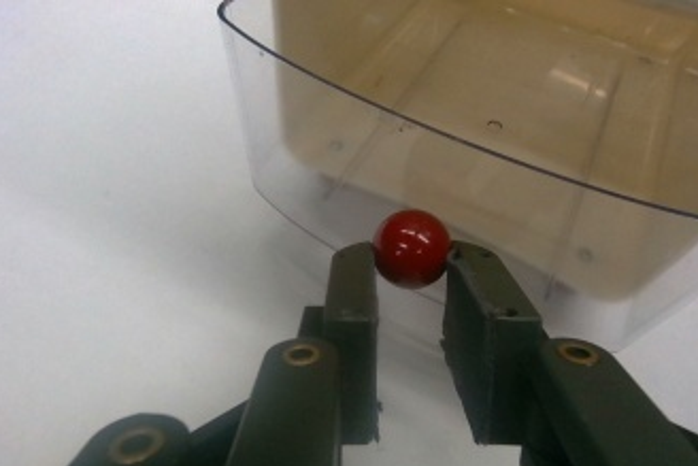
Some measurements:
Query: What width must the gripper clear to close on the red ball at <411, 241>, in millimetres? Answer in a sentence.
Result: The real width of the red ball at <411, 241> is roughly 15 millimetres.
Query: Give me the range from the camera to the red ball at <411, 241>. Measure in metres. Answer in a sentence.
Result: The red ball at <411, 241> has a depth from the camera of 0.097 metres.
